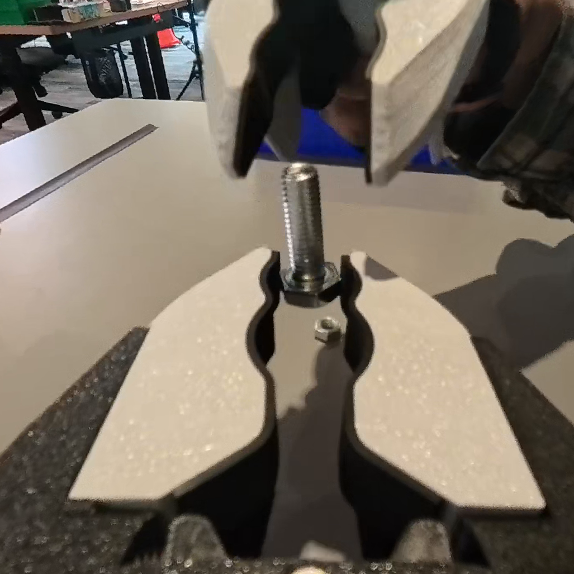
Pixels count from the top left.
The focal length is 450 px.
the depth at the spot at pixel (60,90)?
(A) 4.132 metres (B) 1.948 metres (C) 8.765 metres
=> A
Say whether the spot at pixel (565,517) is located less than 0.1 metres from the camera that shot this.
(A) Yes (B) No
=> A
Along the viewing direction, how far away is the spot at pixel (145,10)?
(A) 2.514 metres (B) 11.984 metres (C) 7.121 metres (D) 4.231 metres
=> A
